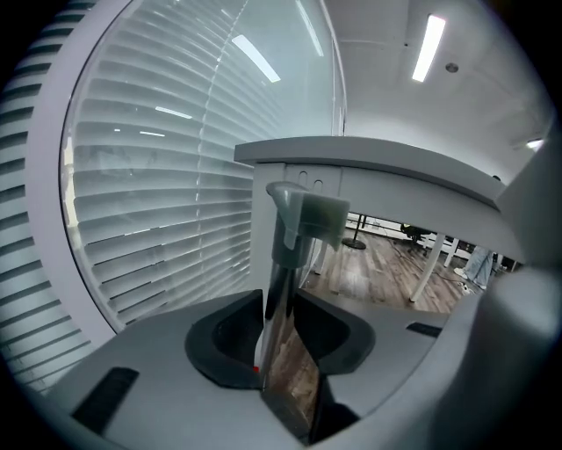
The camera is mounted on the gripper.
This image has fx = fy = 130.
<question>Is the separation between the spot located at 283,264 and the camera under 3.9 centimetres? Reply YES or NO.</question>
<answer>NO</answer>
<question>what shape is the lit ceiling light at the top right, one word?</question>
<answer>Rectangular</answer>
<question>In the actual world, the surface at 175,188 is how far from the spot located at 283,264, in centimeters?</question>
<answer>about 15.2 centimetres</answer>
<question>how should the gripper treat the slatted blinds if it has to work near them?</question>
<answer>Keep clear of the slats, since they bend and snag easily.</answer>
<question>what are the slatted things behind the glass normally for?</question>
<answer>Blocking light and giving privacy</answer>
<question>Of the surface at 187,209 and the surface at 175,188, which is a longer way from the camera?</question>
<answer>the surface at 187,209</answer>
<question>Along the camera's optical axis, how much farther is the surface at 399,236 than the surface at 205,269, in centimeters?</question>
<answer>about 191.7 centimetres</answer>
